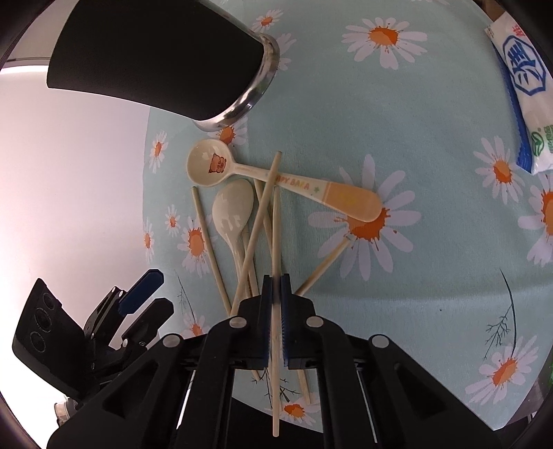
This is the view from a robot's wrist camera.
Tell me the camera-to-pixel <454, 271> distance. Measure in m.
0.080 m.
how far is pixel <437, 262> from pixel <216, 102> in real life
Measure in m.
0.187 m.
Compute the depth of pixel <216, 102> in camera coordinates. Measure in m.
0.144 m.
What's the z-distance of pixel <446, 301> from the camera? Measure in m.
0.082 m.
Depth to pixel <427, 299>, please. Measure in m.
0.089 m.
